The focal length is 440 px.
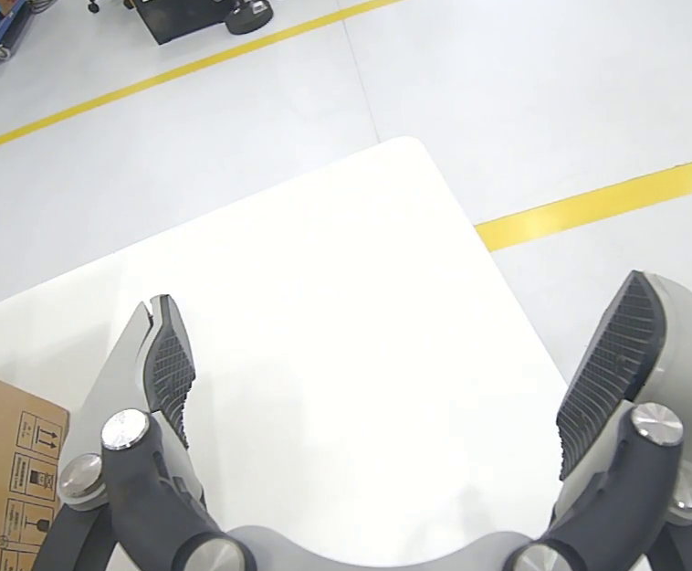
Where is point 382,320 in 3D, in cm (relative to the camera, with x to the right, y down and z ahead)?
(3.4, 3.7, 40.4)

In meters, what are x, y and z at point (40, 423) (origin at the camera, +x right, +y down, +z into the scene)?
(-0.268, 0.124, 0.417)

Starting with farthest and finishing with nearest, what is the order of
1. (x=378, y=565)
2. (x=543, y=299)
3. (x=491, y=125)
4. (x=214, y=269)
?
(x=491, y=125), (x=543, y=299), (x=214, y=269), (x=378, y=565)

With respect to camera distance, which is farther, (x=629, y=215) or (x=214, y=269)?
(x=629, y=215)

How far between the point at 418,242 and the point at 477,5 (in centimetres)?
180.9

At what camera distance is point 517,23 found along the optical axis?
5.281 feet

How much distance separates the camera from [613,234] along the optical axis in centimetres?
102.7

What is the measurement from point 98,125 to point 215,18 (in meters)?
0.800

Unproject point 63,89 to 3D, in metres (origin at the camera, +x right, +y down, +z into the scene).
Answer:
(-1.469, -0.993, 2.298)

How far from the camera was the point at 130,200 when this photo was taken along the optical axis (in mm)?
1632

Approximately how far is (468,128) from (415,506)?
1281 mm

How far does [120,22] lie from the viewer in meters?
2.608

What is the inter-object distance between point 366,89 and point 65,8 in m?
2.729

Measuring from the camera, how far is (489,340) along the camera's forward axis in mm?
366

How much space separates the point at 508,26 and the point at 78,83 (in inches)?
84.21

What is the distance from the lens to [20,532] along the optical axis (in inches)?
14.02

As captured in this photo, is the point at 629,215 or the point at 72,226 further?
the point at 72,226

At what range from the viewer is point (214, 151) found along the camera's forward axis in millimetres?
1664

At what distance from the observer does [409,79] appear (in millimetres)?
1593

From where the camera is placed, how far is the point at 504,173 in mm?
1230

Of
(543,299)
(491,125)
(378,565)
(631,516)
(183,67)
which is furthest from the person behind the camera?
(183,67)

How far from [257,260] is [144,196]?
1.330m

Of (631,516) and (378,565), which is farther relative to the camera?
(378,565)
